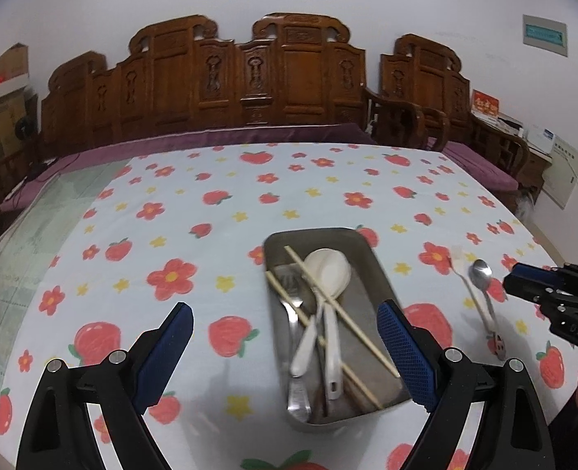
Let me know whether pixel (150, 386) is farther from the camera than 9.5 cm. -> No.
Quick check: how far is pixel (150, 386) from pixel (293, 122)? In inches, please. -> Just about 52.2 in.
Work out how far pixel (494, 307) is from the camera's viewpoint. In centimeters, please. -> Somewhere near 26.2 cm.
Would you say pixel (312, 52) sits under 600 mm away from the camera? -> No.
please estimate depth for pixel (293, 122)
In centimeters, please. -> Roughly 122.4 cm from the viewpoint.
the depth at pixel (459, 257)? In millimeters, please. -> Close to 341 mm.
